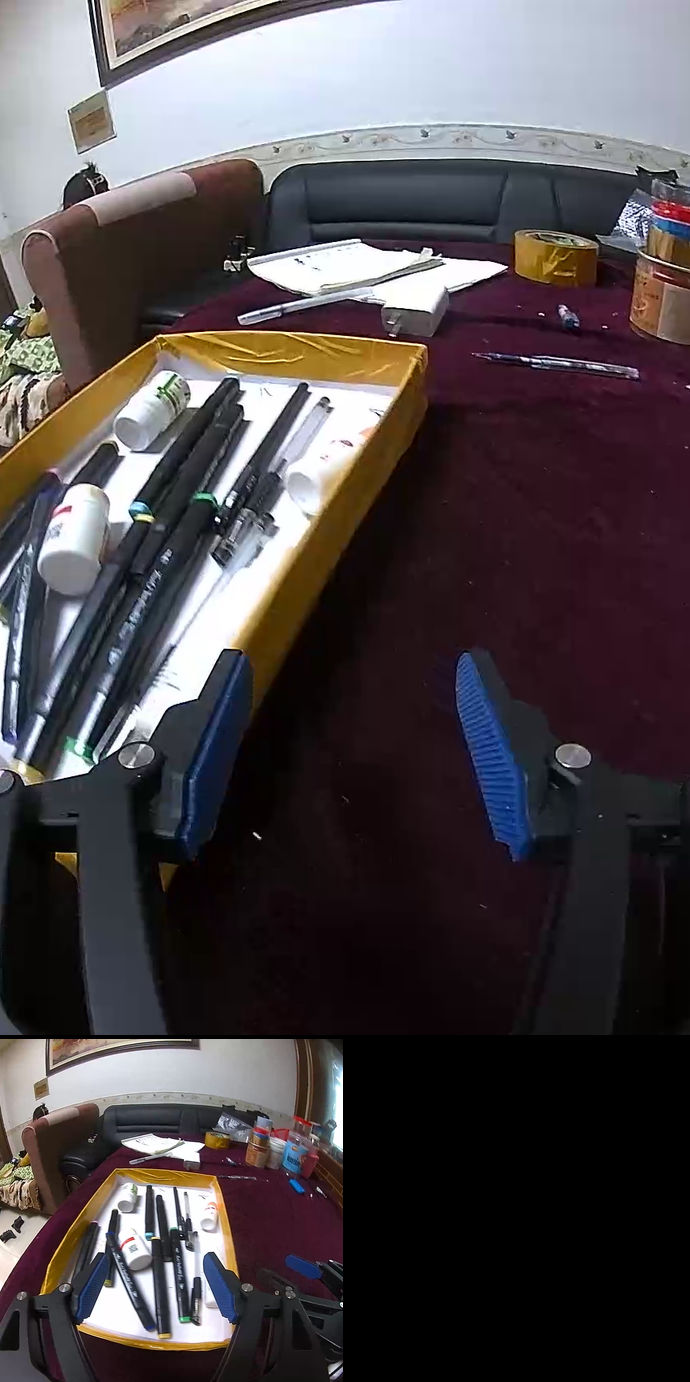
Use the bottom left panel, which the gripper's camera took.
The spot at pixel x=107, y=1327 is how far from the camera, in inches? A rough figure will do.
Approximately 6 in.
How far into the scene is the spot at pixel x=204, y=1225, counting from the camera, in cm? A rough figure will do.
Approximately 26 cm.
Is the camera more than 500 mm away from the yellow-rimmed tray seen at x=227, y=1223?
No.
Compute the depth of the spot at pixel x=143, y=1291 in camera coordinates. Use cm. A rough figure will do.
Approximately 18 cm.
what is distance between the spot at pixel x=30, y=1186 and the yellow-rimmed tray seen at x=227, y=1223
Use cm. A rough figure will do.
Approximately 158 cm.
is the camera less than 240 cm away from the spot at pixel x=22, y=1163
Yes.
